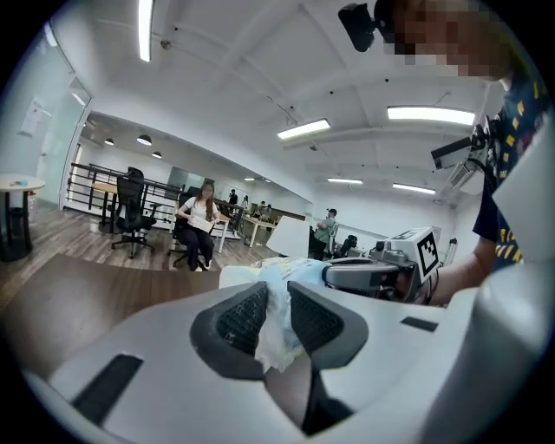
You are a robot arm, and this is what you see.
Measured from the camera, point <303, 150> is 4.1m away.
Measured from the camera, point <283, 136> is 2.6m away.
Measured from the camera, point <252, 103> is 2.5m away.
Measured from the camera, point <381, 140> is 2.2m away.
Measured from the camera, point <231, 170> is 5.5m away.
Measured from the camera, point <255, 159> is 3.7m away.
